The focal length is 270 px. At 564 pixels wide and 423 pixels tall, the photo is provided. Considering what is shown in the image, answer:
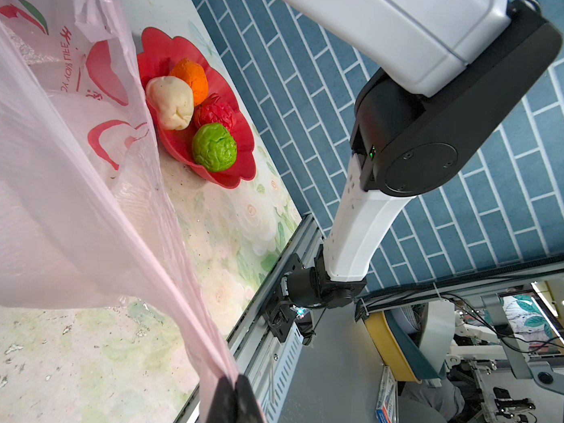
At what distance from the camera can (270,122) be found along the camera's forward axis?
2.561ft

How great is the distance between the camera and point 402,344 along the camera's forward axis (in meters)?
0.842

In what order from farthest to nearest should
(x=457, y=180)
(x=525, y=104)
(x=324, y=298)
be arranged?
(x=457, y=180), (x=525, y=104), (x=324, y=298)

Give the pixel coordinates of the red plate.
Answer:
(242, 140)

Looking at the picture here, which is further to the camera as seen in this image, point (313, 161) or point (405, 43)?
point (313, 161)

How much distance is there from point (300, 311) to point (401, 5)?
485mm

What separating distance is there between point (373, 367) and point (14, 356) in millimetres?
848

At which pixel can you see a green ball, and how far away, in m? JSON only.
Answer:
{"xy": [214, 146], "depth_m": 0.411}

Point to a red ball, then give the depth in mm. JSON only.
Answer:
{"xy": [215, 112], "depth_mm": 452}

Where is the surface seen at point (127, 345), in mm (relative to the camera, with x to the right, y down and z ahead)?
(-157, 127, 246)

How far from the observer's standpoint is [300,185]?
0.815 metres

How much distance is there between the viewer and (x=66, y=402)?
0.186 meters

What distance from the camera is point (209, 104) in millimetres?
451

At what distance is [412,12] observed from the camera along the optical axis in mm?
175

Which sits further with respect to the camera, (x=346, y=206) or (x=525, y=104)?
(x=525, y=104)

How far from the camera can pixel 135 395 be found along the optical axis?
0.236m

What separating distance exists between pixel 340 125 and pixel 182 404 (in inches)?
25.66

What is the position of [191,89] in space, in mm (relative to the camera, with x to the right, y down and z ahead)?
(-143, -176, 415)

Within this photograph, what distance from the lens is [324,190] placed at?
79.4 centimetres

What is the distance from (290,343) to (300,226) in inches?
12.57
